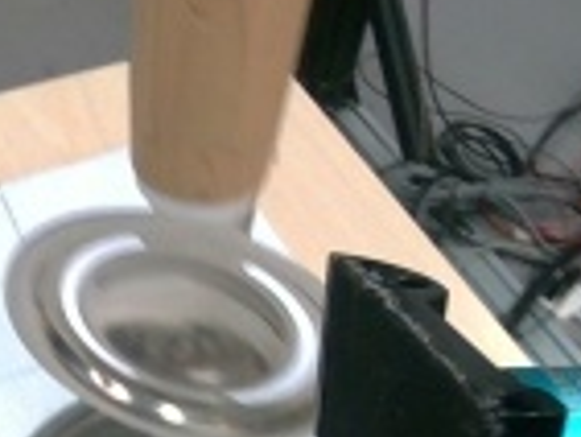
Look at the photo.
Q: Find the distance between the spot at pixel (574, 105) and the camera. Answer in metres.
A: I'd say 1.702 m.
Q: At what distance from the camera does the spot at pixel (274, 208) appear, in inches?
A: Somewhere near 21.4 in.
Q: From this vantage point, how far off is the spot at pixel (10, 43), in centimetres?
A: That's 162.6 cm.
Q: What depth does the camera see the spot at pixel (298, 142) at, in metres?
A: 0.591 m or so.
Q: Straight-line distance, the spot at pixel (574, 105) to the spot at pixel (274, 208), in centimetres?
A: Close to 126.3 cm.
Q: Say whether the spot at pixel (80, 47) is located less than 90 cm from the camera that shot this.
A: no
